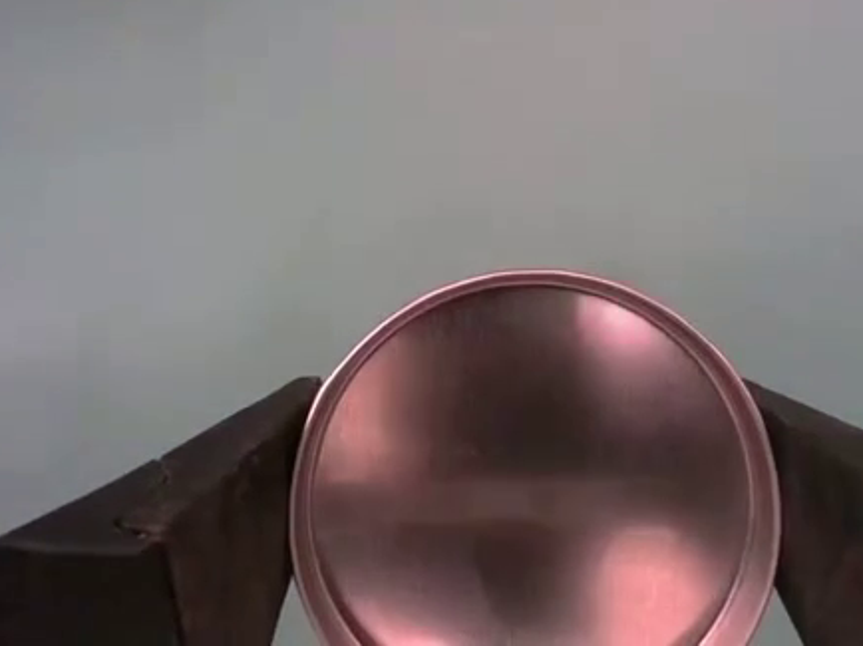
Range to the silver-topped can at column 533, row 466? Approx. 9.2 cm.
